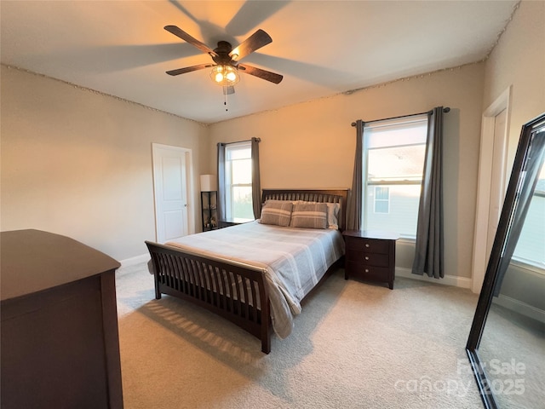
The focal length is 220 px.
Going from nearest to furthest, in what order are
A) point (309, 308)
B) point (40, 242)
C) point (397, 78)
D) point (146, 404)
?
point (40, 242)
point (146, 404)
point (309, 308)
point (397, 78)

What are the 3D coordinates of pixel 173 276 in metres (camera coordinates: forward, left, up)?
(2.41, 1.07, -0.78)

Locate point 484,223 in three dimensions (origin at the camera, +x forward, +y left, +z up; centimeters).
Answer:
(258, -245, -22)

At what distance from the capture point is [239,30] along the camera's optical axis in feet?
6.64

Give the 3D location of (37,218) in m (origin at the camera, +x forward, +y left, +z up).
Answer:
(2.79, 2.94, -0.18)

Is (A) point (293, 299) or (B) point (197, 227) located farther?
(B) point (197, 227)

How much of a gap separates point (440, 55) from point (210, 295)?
3512 mm

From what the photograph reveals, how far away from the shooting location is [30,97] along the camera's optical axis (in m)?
2.69

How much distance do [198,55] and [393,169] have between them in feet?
9.46

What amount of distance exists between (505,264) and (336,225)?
1.85m

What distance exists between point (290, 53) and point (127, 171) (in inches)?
122

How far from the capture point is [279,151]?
409 cm

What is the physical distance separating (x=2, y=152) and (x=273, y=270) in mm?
3354

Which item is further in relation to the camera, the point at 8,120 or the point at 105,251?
the point at 105,251

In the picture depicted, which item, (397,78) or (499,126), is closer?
(499,126)

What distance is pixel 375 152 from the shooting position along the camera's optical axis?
3314mm

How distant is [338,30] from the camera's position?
2047 mm

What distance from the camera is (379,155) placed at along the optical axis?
10.8 ft

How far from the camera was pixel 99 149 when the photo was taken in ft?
10.9

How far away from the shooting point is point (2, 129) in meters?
2.53

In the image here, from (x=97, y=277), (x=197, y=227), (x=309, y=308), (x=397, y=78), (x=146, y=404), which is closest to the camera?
(x=97, y=277)

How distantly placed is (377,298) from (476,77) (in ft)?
9.31

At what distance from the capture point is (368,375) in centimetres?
156
